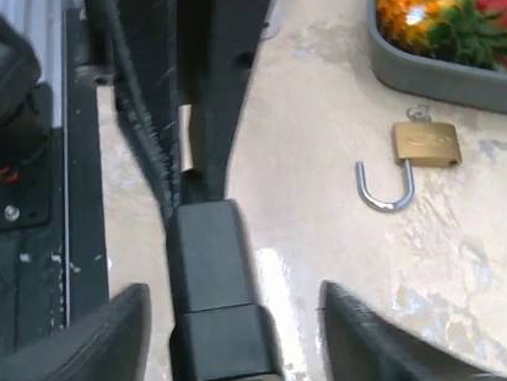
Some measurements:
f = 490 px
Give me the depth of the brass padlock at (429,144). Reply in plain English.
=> 50.7cm from the camera.
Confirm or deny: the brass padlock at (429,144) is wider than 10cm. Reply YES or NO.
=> NO
